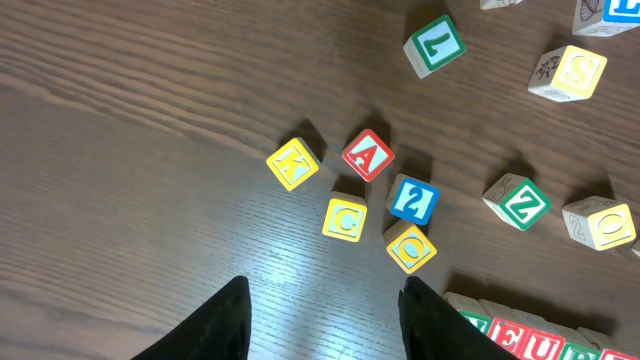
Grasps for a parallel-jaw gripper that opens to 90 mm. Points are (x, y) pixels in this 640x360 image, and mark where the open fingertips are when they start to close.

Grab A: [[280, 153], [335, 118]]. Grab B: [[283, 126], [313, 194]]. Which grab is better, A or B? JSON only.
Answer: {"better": "B", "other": "finger_hits_object"}

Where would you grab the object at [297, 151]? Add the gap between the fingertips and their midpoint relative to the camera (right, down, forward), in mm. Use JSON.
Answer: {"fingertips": [[271, 179], [322, 142]], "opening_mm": 53, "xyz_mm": [-21, -16, 269]}

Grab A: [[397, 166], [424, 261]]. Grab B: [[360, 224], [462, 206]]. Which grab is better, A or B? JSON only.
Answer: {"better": "A", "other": "blocked"}

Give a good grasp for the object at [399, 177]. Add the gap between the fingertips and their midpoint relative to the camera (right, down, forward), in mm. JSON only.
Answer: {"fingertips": [[375, 257], [432, 168]], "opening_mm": 88, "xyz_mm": [67, 28, 271]}

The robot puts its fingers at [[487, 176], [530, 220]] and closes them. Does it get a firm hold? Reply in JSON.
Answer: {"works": true}

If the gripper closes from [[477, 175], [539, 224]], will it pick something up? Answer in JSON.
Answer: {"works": true}

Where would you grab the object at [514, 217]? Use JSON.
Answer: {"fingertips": [[502, 245], [516, 149]]}

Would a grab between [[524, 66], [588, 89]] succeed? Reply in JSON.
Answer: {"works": true}

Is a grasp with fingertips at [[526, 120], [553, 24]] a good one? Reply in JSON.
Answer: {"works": true}

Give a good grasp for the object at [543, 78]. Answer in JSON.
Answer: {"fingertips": [[524, 52], [586, 104]]}

